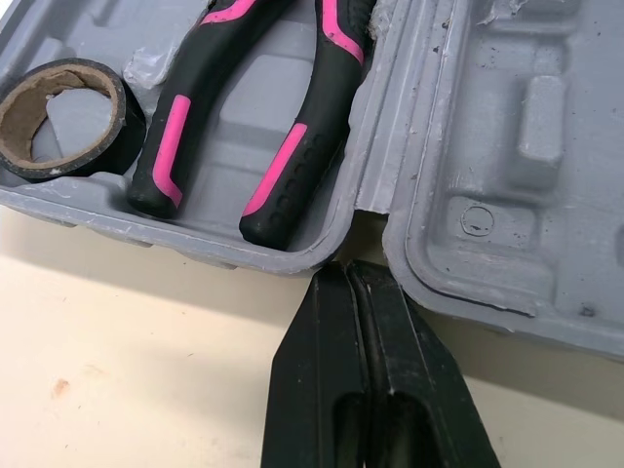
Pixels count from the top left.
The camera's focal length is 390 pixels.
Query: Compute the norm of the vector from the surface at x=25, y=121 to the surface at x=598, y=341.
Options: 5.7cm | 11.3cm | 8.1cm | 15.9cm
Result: 15.9cm
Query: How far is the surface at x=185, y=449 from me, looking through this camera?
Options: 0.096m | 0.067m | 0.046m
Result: 0.096m
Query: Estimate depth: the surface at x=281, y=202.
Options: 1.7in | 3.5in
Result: 3.5in
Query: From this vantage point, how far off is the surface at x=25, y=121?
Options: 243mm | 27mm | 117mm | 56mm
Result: 117mm
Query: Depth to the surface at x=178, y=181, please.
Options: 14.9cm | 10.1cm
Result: 10.1cm
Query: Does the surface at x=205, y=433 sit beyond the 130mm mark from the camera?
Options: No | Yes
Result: No
